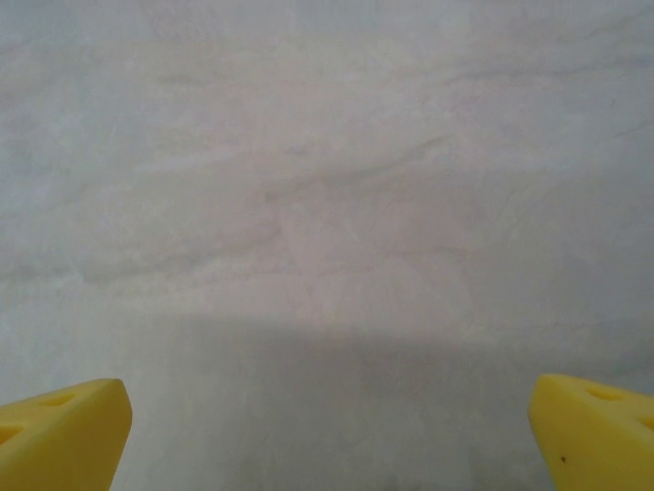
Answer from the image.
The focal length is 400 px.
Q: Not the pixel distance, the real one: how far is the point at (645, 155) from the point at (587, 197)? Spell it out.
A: four centimetres
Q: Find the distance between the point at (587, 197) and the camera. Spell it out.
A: seventeen centimetres
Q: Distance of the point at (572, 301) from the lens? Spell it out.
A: fifteen centimetres
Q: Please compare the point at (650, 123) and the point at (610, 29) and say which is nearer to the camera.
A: the point at (650, 123)
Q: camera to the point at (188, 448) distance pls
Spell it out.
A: thirteen centimetres
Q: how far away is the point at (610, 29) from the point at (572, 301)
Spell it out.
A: twenty centimetres
